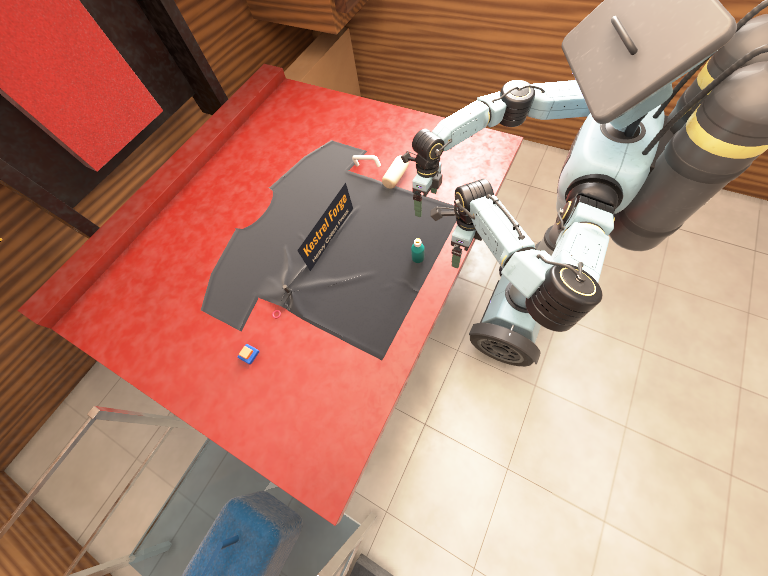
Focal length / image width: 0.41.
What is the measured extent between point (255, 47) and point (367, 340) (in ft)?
7.54

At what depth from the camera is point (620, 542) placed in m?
1.51

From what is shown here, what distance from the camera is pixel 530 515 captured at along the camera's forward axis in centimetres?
158.5

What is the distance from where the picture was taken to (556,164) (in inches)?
97.86

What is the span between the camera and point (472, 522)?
159.7 centimetres

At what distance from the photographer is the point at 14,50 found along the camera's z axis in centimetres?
118.3

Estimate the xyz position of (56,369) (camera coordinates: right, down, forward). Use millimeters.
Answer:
(-1922, 478, 1975)

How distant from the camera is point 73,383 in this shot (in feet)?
6.87

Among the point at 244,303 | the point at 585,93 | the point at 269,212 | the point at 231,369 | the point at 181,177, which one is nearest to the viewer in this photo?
the point at 585,93

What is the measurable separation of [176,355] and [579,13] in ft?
8.63

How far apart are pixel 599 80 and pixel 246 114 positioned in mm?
1787

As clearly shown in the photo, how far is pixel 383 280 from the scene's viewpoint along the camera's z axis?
1353 mm

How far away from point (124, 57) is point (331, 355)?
1.68m

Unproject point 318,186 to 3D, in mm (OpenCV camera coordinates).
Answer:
(-314, -486, 1612)

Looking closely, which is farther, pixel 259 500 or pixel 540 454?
pixel 540 454

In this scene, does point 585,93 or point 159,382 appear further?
point 159,382

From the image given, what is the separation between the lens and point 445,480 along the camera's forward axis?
1.68 metres

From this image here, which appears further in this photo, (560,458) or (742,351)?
(742,351)

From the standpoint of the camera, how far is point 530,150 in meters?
2.57

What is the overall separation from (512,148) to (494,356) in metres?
1.08

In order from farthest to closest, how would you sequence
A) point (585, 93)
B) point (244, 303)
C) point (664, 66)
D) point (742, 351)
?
point (742, 351)
point (244, 303)
point (585, 93)
point (664, 66)

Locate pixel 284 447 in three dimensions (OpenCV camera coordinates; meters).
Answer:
(-0.331, 0.530, 1.119)

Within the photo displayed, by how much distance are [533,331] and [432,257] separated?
2.195 ft
